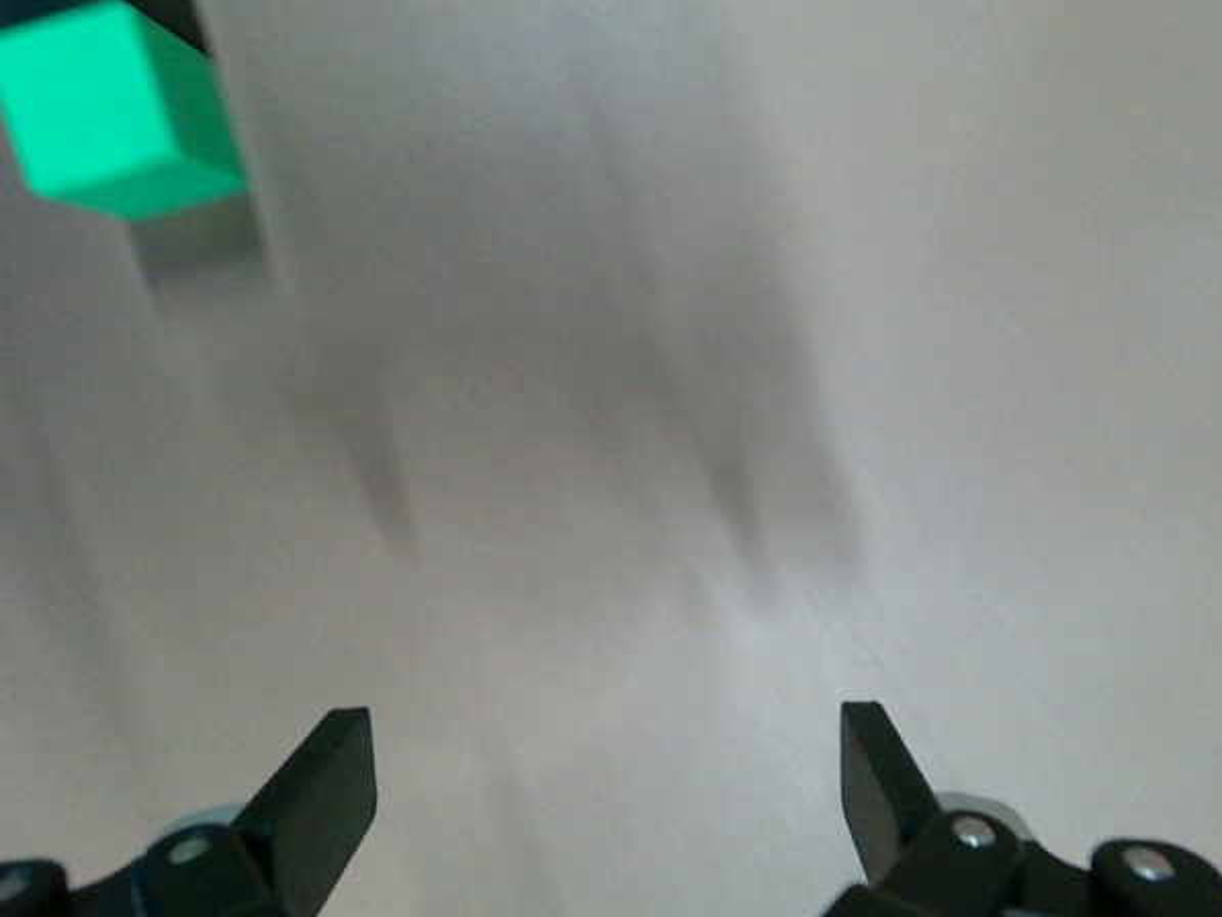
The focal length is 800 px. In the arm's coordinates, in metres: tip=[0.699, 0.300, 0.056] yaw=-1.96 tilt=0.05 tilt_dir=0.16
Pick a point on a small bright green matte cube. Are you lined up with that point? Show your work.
Small bright green matte cube: pixel (111, 103)
Going straight down, the gripper lands at: (624, 634)
Offset right in the picture ≈ -0.107 m
Offset up in the picture ≈ 0.132 m
Picture right, in the arm's axes = (cos(yaw), sin(yaw)) = (cos(-1.96), sin(-1.96)) = (-0.379, -0.925)
Picture up, in the arm's axes = (-sin(yaw), cos(yaw)) = (0.925, -0.379)
Move = offset right × picture right + offset up × picture up = -0.107 × (-0.379, -0.925) + 0.132 × (0.925, -0.379) = (0.163, 0.049) m
Goal = tip + move = (0.699, 0.300) + (0.163, 0.049) = (0.862, 0.349) m
Distance to move = √(0.163² + 0.049²) = 0.170 m
Lined up (within 0.02 m)? 0.170 ≥ 0.02, so no
